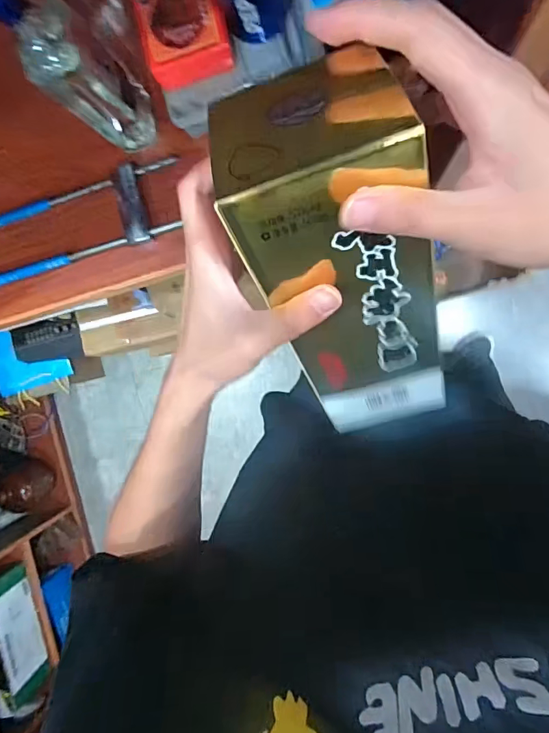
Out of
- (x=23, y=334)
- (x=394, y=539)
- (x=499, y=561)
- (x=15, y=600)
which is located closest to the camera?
(x=499, y=561)

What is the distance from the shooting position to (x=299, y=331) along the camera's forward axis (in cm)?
23.8

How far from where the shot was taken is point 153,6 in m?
0.43

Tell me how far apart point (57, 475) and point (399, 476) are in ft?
5.39

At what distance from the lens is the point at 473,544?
0.35 m

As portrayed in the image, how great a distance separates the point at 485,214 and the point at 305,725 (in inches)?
8.54

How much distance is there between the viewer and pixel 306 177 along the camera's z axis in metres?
0.18

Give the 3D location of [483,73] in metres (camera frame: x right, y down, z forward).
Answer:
(0.080, -0.112, 0.164)

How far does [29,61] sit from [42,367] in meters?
1.29

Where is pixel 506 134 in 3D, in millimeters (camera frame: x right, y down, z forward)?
(92, -92, 172)

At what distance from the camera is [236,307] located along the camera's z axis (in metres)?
0.26

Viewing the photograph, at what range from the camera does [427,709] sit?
0.547 feet

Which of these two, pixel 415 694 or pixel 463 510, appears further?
pixel 463 510

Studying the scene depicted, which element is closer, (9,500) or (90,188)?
(90,188)

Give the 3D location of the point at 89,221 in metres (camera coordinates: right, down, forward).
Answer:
(-0.252, -0.198, 0.604)

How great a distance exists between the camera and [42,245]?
60.2 centimetres

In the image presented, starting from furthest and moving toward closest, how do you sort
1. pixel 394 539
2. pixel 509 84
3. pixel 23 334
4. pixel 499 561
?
pixel 23 334
pixel 394 539
pixel 499 561
pixel 509 84

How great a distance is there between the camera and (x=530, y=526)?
1.092 feet

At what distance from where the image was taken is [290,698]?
0.623 ft

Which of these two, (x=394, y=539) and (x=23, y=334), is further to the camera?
(x=23, y=334)

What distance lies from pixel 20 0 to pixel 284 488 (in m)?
0.45

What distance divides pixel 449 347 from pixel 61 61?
426mm

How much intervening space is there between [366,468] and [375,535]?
54 millimetres
